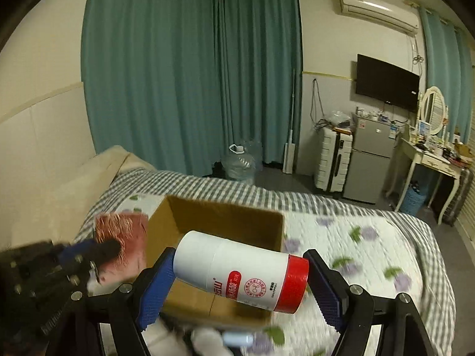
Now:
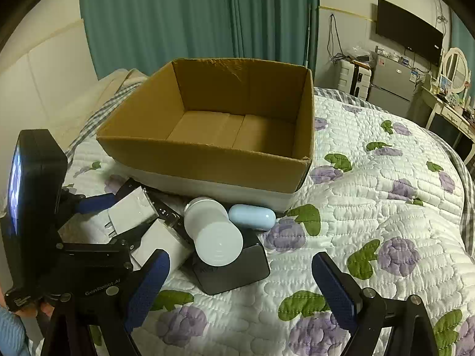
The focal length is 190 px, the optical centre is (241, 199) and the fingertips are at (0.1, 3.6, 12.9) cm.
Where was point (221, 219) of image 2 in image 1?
[220, 353]
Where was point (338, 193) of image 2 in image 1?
[299, 317]
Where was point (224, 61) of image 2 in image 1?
[211, 204]
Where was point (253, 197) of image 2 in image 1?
[237, 326]
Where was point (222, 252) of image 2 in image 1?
out of view
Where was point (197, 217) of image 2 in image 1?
[202, 347]
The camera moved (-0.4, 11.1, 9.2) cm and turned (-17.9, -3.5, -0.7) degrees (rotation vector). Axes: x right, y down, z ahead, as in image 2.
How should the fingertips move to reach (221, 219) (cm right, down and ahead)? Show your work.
Match in image 1: (220, 353)
Lens distortion: too large to triangulate
Estimated depth ≈ 12.4 cm
Right of the camera = (x − centre x) × depth / focal length = (221 − 241) × 12.4 / 190 = -1.3 cm
Down from the camera = (y − centre y) × depth / focal length = (219 − 199) × 12.4 / 190 = 1.3 cm
Offset = (right, down, depth) − fingertips = (-1.3, 1.3, 12.4) − (0.1, 3.6, 12.9) = (-1.4, -2.3, -0.5) cm
Between the fingers? no
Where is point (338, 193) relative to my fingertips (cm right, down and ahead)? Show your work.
Match in image 1: (299, 317)
Lens distortion: too large to triangulate
Estimated depth ≈ 19.6 cm
Right of the camera ≈ 11.1 cm
Down from the camera ≈ -0.7 cm
Offset = (right, down, depth) − fingertips = (11.1, -0.7, 19.6) − (0.1, 3.6, 12.9) = (11.0, -4.3, 6.7) cm
Between the fingers? no
